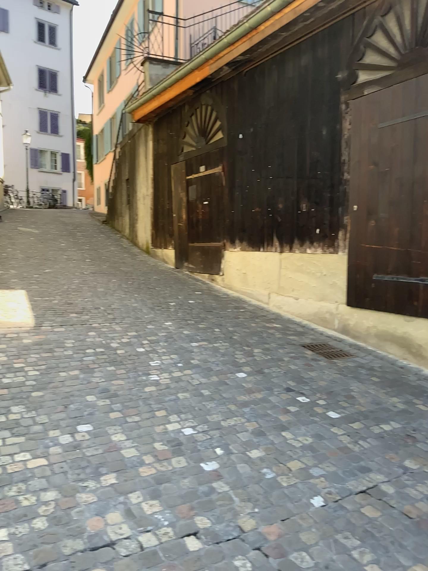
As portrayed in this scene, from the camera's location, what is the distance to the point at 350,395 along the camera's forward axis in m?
3.97

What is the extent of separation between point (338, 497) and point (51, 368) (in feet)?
8.37

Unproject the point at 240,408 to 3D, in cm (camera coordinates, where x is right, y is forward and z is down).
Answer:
(19, 358, 94)

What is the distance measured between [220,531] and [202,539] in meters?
0.11

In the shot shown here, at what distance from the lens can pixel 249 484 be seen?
263cm

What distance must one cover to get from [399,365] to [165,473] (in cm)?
304

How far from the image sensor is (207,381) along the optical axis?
402 cm

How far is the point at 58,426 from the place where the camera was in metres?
3.10

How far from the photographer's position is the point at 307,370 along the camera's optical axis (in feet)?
14.7

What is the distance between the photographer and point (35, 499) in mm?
2373

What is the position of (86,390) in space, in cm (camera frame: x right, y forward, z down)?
(-98, 365, 82)

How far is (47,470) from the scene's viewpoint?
8.59 ft

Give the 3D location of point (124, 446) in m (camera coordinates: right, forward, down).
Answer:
(-0.55, 2.92, 1.00)

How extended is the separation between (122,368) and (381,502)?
7.77ft

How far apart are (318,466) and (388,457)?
19.7 inches

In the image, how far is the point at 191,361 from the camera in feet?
14.6

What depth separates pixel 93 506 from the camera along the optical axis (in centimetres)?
235
